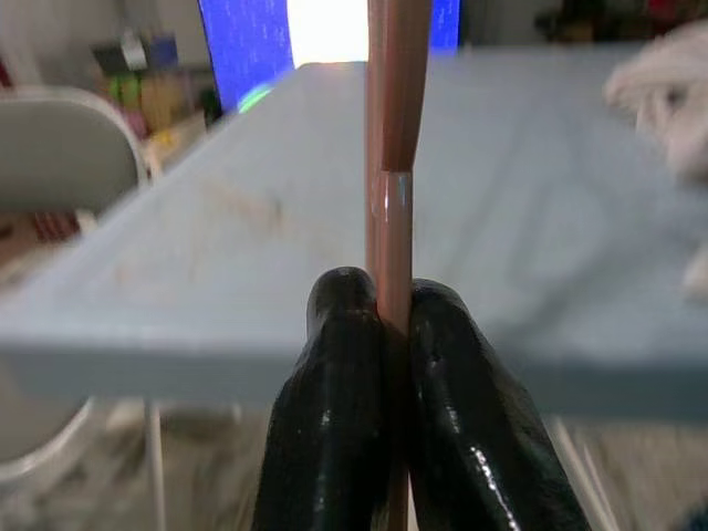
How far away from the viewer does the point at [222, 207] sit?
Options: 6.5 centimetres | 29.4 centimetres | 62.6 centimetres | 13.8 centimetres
29.4 centimetres
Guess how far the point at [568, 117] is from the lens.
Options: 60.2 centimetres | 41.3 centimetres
41.3 centimetres
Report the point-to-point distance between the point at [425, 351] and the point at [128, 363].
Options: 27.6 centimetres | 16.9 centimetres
16.9 centimetres
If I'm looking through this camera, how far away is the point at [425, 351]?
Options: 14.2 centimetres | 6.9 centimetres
6.9 centimetres
